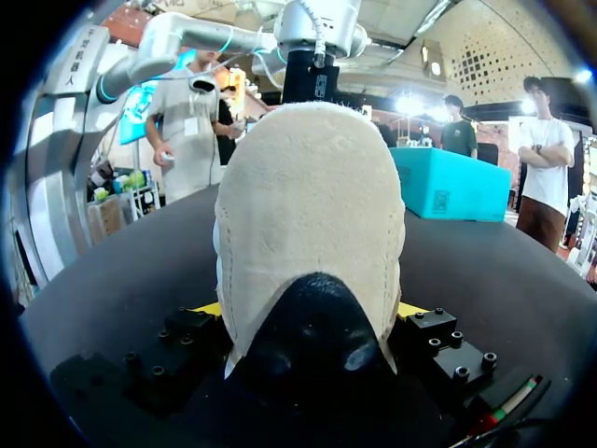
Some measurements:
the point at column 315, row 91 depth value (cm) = 20
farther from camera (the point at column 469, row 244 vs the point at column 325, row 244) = point at column 469, row 244
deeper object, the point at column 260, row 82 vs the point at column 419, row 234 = point at column 260, row 82
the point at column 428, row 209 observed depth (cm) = 34
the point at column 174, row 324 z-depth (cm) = 6
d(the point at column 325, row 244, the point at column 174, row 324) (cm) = 7
